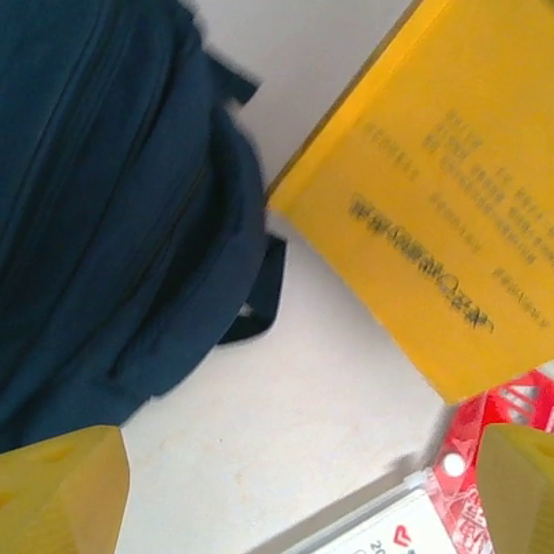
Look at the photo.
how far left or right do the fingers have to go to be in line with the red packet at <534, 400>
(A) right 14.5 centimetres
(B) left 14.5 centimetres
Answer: (A) right 14.5 centimetres
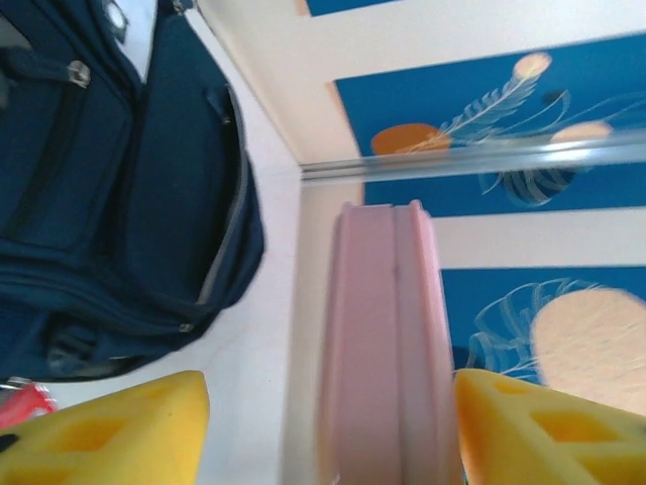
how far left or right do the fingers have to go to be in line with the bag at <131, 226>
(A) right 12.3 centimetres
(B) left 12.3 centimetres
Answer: (B) left 12.3 centimetres
